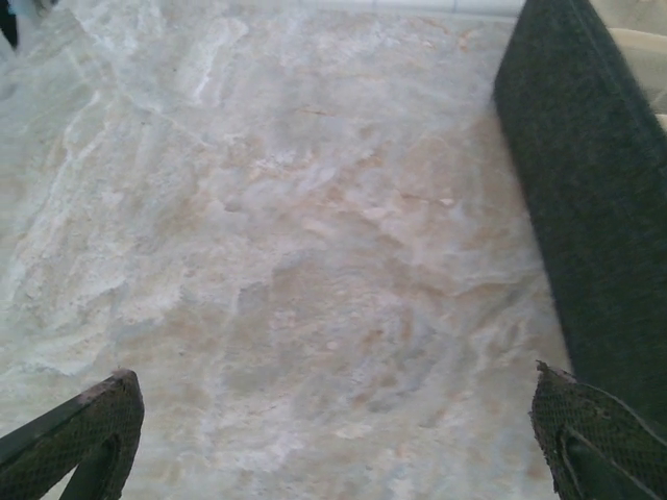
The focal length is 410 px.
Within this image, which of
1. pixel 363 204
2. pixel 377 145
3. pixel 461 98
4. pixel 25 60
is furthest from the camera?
pixel 25 60

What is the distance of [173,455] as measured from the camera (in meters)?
0.20

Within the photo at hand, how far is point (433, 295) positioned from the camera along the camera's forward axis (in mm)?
238

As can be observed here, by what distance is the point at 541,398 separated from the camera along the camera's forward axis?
0.303 feet

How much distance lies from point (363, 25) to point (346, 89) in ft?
0.29

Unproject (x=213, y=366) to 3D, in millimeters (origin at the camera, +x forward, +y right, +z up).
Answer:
(217, -64, -61)

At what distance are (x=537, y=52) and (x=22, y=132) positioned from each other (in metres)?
0.36

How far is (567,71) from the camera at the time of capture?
21.3 centimetres

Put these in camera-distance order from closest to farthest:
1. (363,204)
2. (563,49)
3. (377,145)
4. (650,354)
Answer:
(650,354) < (563,49) < (363,204) < (377,145)

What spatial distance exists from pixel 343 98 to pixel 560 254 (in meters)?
0.19

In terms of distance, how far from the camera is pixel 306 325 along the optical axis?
22.8cm

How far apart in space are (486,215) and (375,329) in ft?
0.36

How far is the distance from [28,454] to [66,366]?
184 millimetres

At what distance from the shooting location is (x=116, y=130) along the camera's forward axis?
0.990ft

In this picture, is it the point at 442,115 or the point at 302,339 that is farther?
the point at 442,115

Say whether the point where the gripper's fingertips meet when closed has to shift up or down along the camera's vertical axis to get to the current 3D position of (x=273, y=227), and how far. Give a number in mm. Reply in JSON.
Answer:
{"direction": "up", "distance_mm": 48}

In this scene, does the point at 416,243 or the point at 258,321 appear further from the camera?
the point at 416,243

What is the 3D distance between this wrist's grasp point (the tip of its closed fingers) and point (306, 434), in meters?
0.12

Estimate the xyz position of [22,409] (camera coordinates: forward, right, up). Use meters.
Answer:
(0.206, -0.158, -0.080)

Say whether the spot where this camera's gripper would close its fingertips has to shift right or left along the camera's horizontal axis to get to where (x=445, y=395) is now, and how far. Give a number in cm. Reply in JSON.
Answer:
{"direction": "right", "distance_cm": 5.7}

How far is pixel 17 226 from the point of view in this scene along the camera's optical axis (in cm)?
26.0

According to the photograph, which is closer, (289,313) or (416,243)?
(289,313)

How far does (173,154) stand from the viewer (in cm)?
29.0

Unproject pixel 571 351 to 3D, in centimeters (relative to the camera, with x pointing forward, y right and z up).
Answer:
(21.7, 12.8, -5.3)

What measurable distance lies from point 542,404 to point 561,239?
0.519 ft

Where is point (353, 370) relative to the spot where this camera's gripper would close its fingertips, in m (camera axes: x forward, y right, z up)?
(0.121, 0.010, -0.030)

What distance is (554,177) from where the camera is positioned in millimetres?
226
